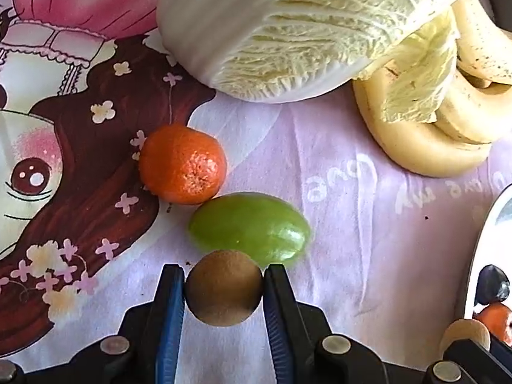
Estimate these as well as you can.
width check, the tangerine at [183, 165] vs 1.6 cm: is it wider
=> Yep
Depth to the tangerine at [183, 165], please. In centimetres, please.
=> 15.8
